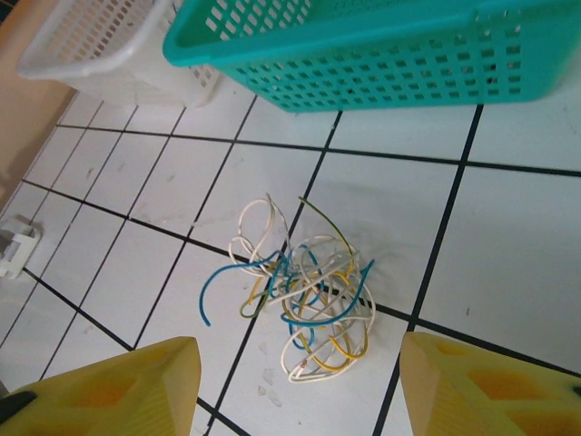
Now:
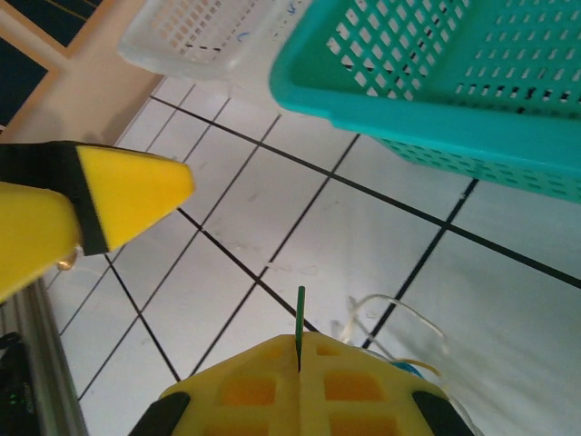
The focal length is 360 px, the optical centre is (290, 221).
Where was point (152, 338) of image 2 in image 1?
[93, 324]
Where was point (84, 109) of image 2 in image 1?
out of view
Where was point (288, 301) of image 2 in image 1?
[215, 245]
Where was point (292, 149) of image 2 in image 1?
[199, 131]
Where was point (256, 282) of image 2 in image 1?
[185, 241]
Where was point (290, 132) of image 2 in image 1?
[195, 119]
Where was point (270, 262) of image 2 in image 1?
[194, 222]
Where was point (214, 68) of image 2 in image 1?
[116, 57]
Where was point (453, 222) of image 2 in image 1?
[330, 146]
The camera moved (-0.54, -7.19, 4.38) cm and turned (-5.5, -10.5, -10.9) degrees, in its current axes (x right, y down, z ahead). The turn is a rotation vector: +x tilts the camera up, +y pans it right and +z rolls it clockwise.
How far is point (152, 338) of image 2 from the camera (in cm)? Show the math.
In image 1: (93, 324)
Lens distortion: small
With the camera's turn undone = (93, 324) rotated by (5.5, 10.5, 10.9) degrees = (163, 252)
Shift in y = 252 - 338 = -86 px
Pixels from centre = 252 - 221 = 31 px
Depth = (focal length · move down - pixels from centre · move ahead) / shift = (360 · (-7.19) - 31 · 4.38) / (-86) = (-2588.4 - 135.78) / (-86) = -2724.18 / (-86) = 31.7 cm
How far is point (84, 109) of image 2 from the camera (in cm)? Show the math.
In image 1: out of view, so can't triangulate
Depth by eye ≈ 57.9 cm
